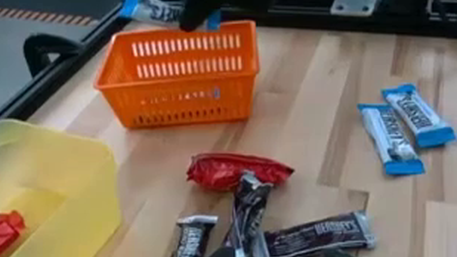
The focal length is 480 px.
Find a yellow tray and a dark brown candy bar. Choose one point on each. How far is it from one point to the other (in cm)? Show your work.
Yellow tray: pixel (30, 170), depth ≈ 40.9 cm
Dark brown candy bar: pixel (299, 241), depth ≈ 34.2 cm
Difference in the image plane ≈ 22.7 cm
Depth difference = 40.9 − 34.2 = 6.7 cm
Straight-line distance = √(difference in the image plane² + depth difference²) = √(22.7² + 6.7²) = 23.7 cm
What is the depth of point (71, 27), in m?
2.760
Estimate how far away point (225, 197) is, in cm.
39.4
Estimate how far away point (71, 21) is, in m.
2.817
